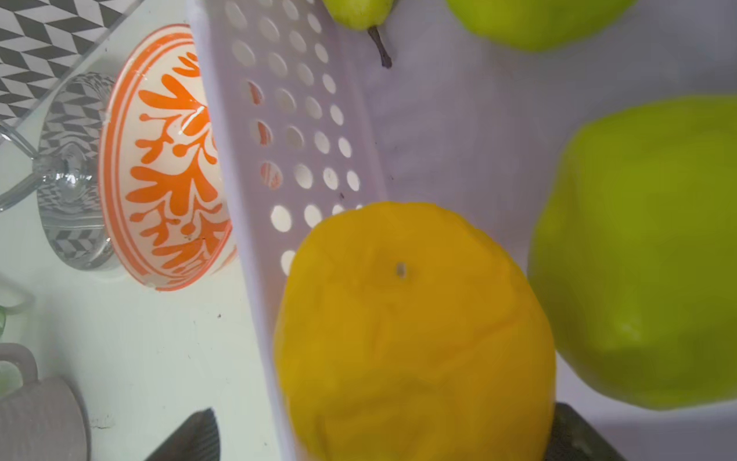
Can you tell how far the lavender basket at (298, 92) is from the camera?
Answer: 14.4 cm
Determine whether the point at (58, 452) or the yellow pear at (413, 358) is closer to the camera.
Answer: The yellow pear at (413, 358)
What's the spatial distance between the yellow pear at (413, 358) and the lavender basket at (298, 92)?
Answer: 10.5 cm
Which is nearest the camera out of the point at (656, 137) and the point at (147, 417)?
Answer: The point at (656, 137)
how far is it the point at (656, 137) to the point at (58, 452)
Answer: 41.4 cm
